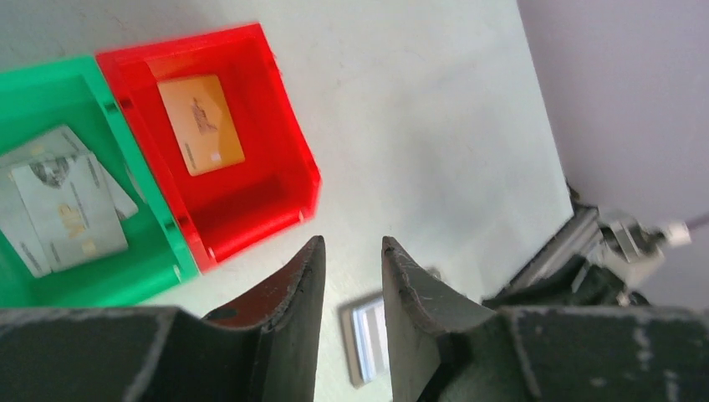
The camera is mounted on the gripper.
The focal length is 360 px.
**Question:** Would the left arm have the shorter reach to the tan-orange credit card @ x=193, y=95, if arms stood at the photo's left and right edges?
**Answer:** yes

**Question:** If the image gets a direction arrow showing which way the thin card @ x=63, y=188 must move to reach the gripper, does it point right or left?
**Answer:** right

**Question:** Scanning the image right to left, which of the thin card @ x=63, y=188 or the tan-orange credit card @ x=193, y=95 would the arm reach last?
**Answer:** the thin card

